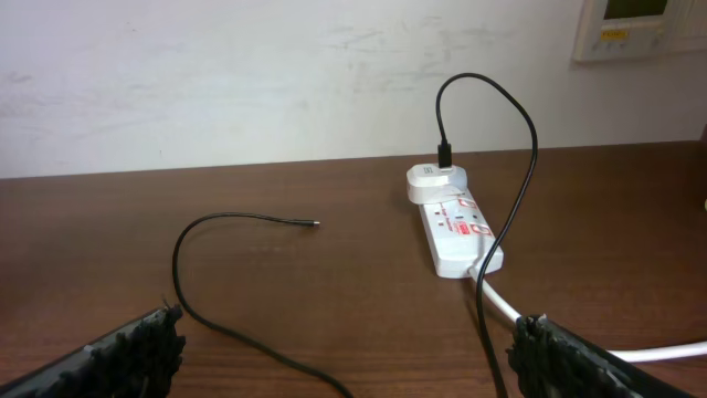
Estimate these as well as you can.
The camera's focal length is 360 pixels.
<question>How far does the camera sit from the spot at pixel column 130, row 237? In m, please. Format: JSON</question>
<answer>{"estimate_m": 0.456}</answer>
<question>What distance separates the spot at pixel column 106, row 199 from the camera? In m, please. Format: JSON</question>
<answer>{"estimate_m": 0.556}</answer>
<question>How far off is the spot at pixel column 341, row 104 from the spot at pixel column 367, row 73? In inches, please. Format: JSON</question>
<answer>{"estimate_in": 2.5}</answer>
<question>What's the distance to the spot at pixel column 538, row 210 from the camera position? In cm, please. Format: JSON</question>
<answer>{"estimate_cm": 44.2}</answer>
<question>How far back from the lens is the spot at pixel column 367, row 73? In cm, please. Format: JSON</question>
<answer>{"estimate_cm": 55.5}</answer>
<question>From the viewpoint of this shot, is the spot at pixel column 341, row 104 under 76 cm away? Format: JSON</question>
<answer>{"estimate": true}</answer>
